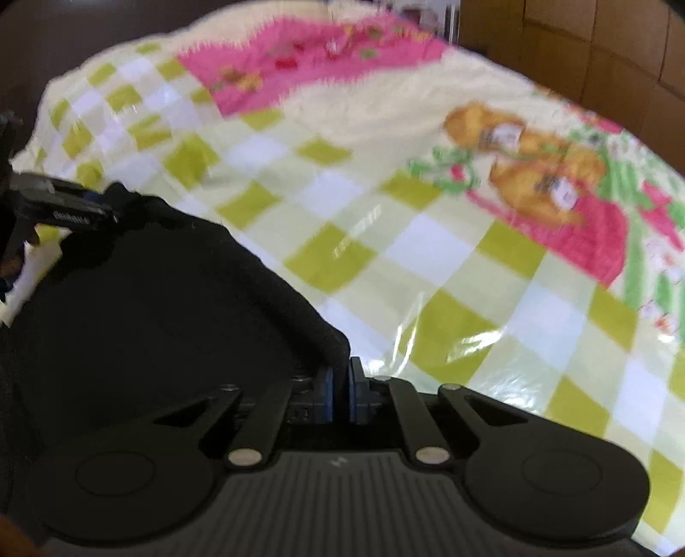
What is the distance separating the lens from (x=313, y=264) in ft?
0.820

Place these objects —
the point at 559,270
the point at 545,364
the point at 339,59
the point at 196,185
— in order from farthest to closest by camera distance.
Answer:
the point at 339,59
the point at 196,185
the point at 559,270
the point at 545,364

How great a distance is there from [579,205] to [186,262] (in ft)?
1.336

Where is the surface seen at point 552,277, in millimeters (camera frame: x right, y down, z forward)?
(182, -6, 224)

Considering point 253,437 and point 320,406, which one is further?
point 320,406

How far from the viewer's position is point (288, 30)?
525 millimetres

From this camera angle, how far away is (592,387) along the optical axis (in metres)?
0.163

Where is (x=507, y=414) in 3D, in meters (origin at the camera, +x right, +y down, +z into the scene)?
(0.044, 0.033, 0.069)

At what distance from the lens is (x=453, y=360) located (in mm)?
192

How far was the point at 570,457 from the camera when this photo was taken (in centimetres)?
4.5

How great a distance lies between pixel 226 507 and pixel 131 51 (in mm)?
745

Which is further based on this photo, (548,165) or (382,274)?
(548,165)

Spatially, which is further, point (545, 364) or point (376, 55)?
point (376, 55)

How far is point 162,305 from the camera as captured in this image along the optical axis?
7.57 inches

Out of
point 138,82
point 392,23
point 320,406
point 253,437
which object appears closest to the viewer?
point 253,437

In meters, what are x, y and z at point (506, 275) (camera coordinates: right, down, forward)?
(0.135, -0.007, 0.229)

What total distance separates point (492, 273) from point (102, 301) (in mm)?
301

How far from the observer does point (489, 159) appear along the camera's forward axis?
34.9cm

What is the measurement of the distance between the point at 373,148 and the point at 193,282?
264mm

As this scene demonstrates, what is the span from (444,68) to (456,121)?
1.100 feet

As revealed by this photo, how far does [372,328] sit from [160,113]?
484 mm

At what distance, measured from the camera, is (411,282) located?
23.2 centimetres

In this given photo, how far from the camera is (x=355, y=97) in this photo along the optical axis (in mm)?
462
